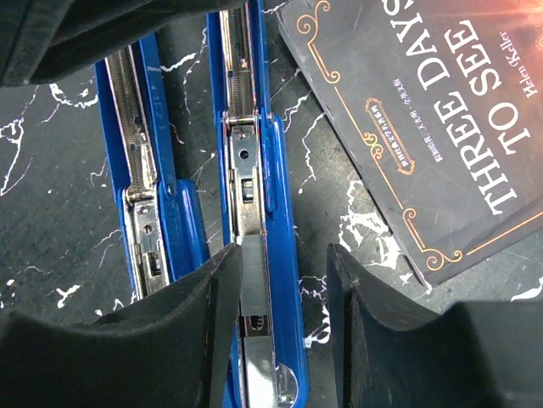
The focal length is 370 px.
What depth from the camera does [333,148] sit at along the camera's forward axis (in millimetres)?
180

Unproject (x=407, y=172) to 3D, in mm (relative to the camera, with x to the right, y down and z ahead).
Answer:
(63, -15, 166)

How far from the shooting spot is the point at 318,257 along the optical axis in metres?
0.18

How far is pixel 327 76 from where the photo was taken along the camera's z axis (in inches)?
6.52

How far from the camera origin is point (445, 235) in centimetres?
16.4

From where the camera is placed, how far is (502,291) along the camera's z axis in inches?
6.69

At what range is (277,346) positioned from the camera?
0.17 metres

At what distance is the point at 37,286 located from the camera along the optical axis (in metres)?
0.20

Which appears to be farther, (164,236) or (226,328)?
(164,236)

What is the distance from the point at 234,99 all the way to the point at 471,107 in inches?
4.21

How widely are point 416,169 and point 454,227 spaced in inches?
1.27

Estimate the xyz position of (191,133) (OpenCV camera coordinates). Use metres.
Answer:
(-0.040, -0.036, 0.190)

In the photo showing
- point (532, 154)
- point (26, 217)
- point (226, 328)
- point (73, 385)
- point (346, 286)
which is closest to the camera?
point (73, 385)

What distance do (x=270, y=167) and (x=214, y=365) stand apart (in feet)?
0.29

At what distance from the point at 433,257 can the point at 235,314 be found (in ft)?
0.31

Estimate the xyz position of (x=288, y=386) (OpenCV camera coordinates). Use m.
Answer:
(0.008, 0.086, 0.172)

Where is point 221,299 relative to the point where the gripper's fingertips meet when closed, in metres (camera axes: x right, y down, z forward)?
(-0.020, 0.010, -0.035)

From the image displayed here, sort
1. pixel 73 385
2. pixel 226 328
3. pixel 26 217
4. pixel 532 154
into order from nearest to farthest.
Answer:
1. pixel 73 385
2. pixel 226 328
3. pixel 532 154
4. pixel 26 217

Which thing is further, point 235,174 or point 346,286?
point 235,174

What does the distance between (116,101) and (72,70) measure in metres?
0.08

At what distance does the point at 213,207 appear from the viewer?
0.619 feet

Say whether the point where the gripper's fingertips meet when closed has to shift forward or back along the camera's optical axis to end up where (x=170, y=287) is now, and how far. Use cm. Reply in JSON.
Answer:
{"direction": "back", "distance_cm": 5.0}

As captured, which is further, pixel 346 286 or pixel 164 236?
pixel 164 236

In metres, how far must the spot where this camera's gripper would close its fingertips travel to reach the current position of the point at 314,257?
0.04

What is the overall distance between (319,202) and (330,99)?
1.95 inches

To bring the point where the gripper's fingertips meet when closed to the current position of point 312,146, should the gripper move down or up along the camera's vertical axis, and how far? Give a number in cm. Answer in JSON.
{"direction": "up", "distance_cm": 4.7}

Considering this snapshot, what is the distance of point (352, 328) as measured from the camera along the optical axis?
79 millimetres
